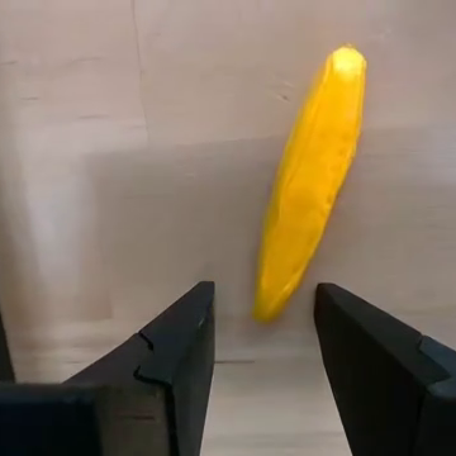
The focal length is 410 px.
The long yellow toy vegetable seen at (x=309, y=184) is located 0.034 metres from the end effector's fingertips.
